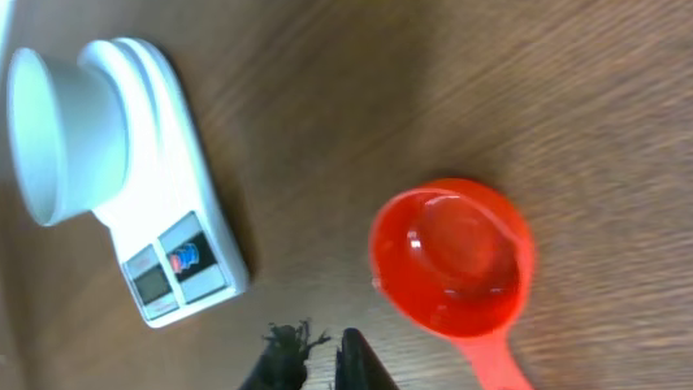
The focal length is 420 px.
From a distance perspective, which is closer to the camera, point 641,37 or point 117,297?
point 641,37

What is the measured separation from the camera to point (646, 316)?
141 mm

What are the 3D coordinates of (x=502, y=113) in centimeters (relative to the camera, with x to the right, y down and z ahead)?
(5.8, -3.1, 16.2)

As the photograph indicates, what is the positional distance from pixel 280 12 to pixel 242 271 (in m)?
0.158

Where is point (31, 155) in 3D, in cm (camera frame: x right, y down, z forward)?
(-24.8, -3.1, 31.7)

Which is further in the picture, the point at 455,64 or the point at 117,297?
the point at 117,297

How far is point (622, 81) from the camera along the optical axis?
0.137 meters

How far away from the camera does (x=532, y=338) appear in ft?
0.543

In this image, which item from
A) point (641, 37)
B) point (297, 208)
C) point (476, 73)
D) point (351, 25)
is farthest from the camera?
point (297, 208)

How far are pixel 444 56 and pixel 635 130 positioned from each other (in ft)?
0.238

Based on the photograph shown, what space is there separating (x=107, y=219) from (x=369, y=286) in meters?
0.244

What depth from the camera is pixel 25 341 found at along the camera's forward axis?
0.775m

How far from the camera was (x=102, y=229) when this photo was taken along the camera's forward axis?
1.449ft

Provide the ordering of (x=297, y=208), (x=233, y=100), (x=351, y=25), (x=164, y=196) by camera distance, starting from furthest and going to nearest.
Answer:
(x=164, y=196)
(x=233, y=100)
(x=297, y=208)
(x=351, y=25)

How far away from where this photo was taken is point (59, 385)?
0.649 m

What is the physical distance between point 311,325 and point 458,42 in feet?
0.555

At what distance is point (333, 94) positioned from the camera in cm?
21.3

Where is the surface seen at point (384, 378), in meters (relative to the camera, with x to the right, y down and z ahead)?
(0.006, 0.030, 0.070)

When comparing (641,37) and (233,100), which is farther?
(233,100)

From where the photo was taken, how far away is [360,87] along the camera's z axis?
0.202 meters

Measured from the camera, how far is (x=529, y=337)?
0.166 meters

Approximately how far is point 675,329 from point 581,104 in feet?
0.252
